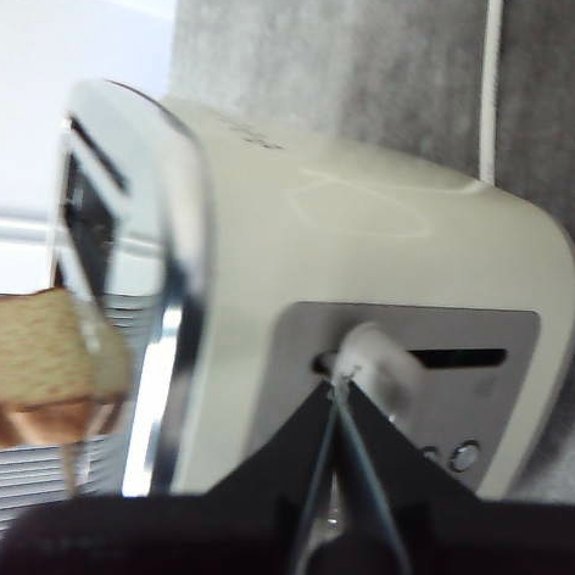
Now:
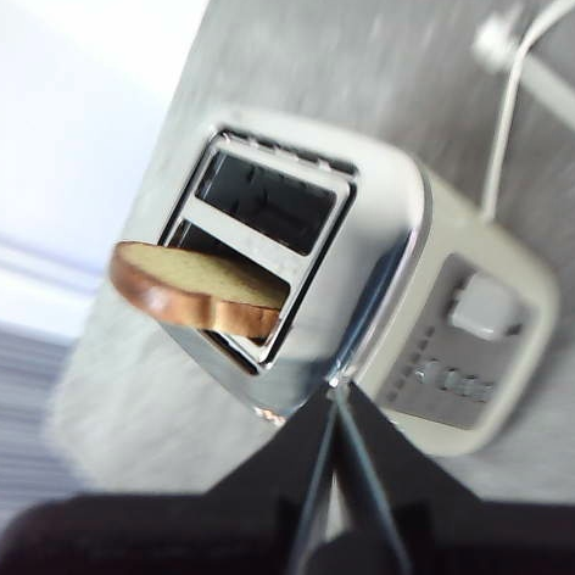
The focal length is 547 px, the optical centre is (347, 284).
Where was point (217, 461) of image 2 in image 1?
hidden
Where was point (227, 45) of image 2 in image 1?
out of view
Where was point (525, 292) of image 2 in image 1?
[500, 298]
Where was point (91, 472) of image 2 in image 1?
hidden
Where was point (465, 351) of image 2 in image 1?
hidden
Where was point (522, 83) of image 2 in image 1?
out of view
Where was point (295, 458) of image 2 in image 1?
on the gripper
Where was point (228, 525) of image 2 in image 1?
on the gripper
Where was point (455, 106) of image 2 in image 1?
out of view
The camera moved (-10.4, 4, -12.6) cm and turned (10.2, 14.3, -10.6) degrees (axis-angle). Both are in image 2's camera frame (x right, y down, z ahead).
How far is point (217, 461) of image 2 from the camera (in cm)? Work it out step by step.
In image 1: hidden, so can't triangulate
Estimated depth ≈ 54.9 cm
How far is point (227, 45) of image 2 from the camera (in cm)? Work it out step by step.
In image 1: out of view, so can't triangulate
Estimated depth ≈ 80.4 cm
